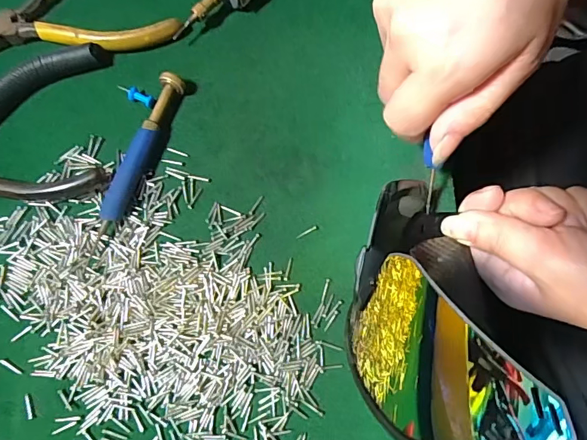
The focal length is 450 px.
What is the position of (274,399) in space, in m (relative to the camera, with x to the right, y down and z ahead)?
(-0.009, 0.086, 0.217)

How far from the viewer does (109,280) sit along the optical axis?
22.9 centimetres

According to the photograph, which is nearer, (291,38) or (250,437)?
(250,437)

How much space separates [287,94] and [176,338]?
0.148m

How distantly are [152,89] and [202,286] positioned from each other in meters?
0.119

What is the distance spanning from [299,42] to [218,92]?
0.059m

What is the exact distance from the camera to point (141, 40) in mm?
258

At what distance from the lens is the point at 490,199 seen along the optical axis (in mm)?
226

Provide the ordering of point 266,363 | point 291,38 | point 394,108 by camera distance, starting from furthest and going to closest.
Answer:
point 291,38, point 266,363, point 394,108

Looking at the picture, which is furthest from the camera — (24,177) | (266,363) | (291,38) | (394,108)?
(291,38)

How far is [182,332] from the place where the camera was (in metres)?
0.222

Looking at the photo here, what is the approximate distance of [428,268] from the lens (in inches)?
9.18

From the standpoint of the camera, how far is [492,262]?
9.01 inches

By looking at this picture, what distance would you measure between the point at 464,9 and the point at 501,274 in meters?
0.128

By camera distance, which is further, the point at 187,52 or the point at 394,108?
the point at 187,52

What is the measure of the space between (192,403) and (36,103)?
18.7 centimetres

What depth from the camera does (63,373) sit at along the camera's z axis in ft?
0.715

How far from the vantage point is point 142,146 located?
24.2 centimetres

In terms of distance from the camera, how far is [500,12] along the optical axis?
0.161 metres

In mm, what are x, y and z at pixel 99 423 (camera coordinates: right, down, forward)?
(-91, 95, 212)

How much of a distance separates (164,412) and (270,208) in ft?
0.367

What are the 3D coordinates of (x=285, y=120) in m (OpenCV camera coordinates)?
(-0.005, -0.057, 0.259)

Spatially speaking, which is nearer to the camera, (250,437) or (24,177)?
(250,437)
